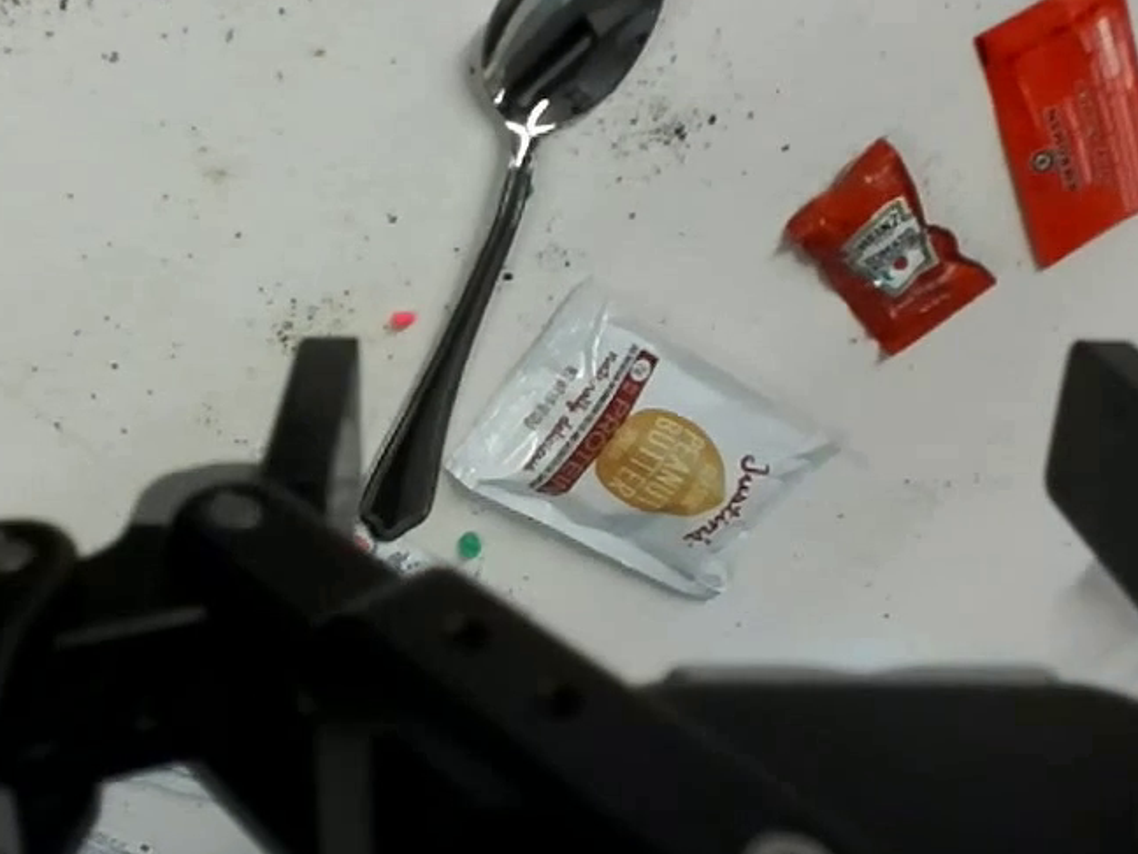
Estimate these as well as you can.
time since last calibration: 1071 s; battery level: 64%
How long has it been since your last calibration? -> 1071 s
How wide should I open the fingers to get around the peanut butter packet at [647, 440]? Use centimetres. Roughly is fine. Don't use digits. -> seven centimetres
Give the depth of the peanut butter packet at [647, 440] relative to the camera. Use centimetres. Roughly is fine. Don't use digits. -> thirty-eight centimetres
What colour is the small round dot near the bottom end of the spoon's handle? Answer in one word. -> green
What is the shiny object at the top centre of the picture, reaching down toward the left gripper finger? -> a metal spoon
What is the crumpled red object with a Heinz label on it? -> It is a Heinz tomato ketchup packet.
